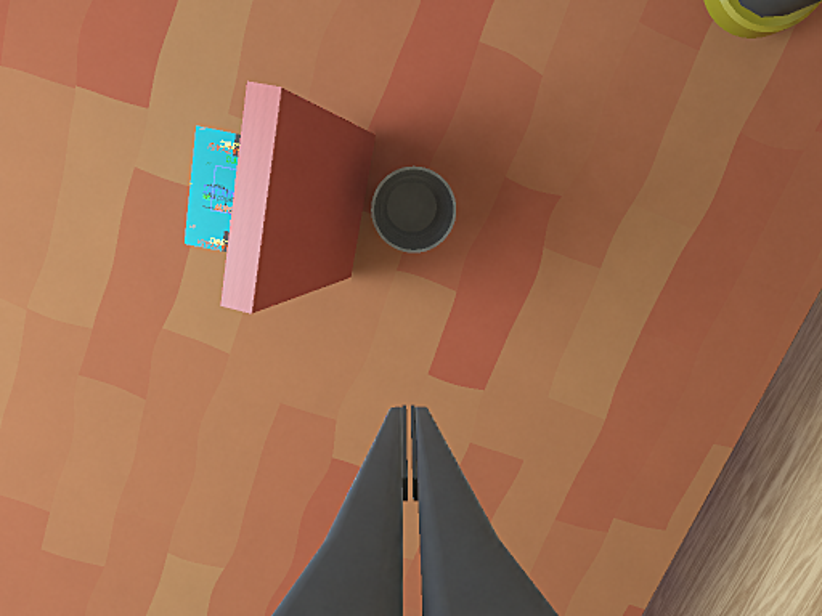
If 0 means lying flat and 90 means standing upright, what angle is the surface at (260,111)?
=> Roughly 14 degrees.
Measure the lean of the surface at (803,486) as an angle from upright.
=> Roughly 0 degrees.
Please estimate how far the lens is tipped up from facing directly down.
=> Roughly 13 degrees.
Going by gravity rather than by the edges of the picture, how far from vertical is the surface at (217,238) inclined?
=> Roughly 90 degrees.
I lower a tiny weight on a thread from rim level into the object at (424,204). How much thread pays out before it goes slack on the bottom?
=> Roughly 2 inches.
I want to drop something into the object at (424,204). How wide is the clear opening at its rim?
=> Roughly 2 inches.
